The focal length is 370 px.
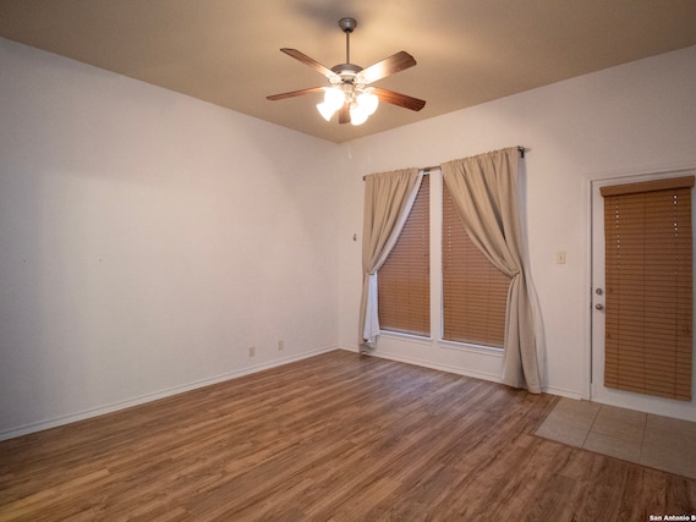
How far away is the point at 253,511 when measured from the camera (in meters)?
2.13

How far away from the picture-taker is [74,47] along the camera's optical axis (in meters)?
3.13

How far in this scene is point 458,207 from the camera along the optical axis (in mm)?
4331

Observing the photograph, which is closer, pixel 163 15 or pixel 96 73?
pixel 163 15

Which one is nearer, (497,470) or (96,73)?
(497,470)

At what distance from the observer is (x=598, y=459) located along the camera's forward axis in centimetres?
254

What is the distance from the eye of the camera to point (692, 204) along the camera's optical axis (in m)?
3.00

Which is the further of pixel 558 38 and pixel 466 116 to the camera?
pixel 466 116

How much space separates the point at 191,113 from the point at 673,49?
4544mm

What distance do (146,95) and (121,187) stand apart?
37.6 inches

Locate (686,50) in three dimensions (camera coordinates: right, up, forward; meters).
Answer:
(2.83, 1.76, 2.99)

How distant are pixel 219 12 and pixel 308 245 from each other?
10.1 ft

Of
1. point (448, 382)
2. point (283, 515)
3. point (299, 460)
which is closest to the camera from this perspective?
point (283, 515)

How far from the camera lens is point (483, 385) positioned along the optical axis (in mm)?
4006

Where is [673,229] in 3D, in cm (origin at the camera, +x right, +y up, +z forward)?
(279, 27, 307)

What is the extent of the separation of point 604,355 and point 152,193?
15.4 ft

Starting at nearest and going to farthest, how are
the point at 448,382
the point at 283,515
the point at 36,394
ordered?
the point at 283,515, the point at 36,394, the point at 448,382

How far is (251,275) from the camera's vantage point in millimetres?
4633

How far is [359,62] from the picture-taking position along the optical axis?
3.27m

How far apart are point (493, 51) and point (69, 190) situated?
3824mm

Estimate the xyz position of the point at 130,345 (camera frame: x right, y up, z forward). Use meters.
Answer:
(-2.08, -0.81, 3.67)

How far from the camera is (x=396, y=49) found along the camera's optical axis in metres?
3.06

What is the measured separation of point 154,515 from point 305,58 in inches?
111
